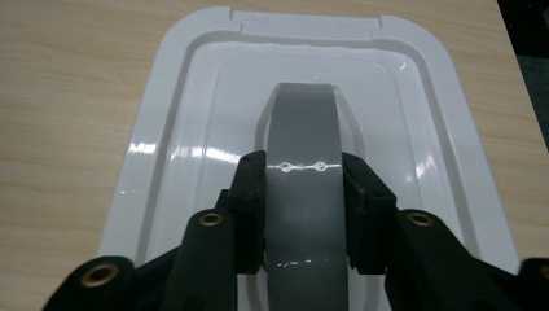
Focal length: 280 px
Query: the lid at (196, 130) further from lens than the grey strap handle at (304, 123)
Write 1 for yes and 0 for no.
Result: 1
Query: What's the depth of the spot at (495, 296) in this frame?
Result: 4.7 centimeters
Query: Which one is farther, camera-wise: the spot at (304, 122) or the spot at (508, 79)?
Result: The spot at (508, 79)
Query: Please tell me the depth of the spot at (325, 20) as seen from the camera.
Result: 18.5 centimeters
